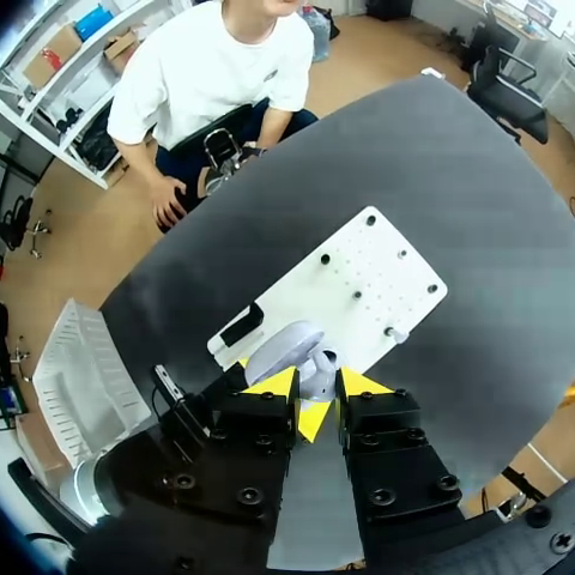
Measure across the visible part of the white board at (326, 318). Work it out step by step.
Physical size ≈ 16.0 cm
Opposite edges: (288, 272), (369, 368)
Size in pixels = √((369 - 288)² + (368 - 272)²) = 126 px
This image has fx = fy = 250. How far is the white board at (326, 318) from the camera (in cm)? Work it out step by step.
Distance from the camera = focal length · physical size / size in pixels = 250 · 16.0 / 126 = 31.7 cm
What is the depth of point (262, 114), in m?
0.683
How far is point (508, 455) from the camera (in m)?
0.267
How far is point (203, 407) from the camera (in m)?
0.136
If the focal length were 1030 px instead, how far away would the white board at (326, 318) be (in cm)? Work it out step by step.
Distance from the camera = focal length · physical size / size in pixels = 1030 · 16.0 / 126 = 130.8 cm
